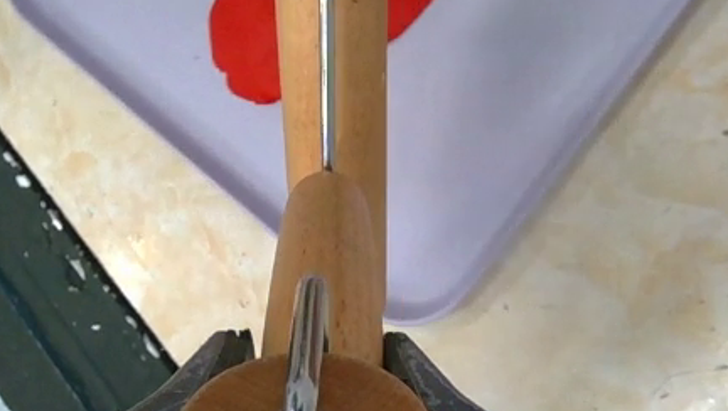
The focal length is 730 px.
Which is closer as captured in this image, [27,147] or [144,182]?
[144,182]

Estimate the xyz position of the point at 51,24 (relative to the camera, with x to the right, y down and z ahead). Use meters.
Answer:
(-0.171, -0.098, 0.394)

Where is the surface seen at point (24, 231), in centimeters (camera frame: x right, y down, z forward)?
(-19.9, 1.5, 41.6)

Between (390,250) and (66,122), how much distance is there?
0.660 feet

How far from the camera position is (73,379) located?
1.338ft

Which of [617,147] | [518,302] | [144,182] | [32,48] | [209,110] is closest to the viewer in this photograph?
[617,147]

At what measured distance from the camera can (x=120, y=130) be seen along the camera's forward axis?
38.1 cm

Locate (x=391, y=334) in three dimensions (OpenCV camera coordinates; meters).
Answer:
(0.005, 0.026, 0.147)

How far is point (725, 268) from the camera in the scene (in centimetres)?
26.8

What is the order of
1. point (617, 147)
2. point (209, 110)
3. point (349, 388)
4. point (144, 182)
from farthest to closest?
point (144, 182), point (209, 110), point (617, 147), point (349, 388)

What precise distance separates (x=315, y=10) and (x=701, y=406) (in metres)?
0.206

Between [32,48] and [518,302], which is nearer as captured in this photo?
[518,302]

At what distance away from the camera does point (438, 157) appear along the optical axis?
1.016 feet

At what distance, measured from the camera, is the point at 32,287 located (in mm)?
416

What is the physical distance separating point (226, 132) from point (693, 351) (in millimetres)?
223

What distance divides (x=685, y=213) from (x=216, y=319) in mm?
221

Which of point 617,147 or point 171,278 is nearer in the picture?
point 617,147

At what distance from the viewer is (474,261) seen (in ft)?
1.007

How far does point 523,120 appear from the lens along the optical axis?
0.294 m

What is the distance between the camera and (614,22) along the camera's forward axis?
27.8cm

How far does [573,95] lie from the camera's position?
28.6 centimetres

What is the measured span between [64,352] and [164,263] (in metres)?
0.094

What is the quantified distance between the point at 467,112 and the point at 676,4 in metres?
0.085
